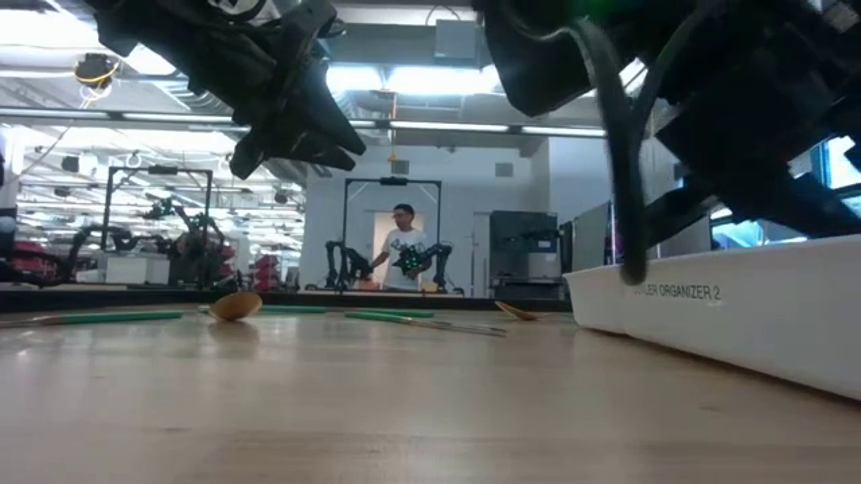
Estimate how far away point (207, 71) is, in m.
0.344
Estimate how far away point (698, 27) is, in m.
0.205
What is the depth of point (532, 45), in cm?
19.6
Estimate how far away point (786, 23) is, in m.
0.144
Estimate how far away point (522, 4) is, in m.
0.194
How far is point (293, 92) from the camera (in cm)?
33.2
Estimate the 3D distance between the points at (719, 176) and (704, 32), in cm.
8.0
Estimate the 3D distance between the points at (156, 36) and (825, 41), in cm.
39.9
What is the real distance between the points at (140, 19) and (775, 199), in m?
0.423
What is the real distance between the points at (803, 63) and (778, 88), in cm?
0.9
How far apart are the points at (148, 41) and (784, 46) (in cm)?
39.9
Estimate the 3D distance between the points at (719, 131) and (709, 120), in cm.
0.5
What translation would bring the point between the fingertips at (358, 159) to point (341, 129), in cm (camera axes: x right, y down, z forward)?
-1.1, -2.1, -2.4
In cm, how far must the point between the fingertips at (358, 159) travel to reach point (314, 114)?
5.9
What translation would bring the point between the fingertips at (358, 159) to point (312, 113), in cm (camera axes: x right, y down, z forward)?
-3.0, -2.9, -4.4
